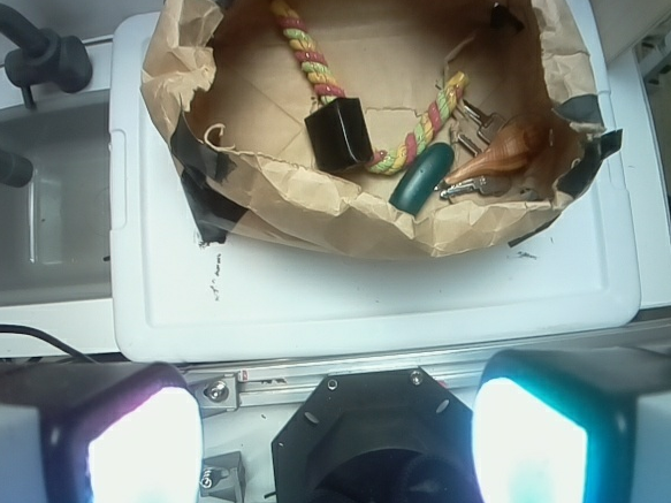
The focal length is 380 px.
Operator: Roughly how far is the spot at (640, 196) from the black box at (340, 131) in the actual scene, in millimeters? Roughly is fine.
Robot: 263 millimetres
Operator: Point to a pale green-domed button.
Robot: I don't see the pale green-domed button anywhere in the frame.
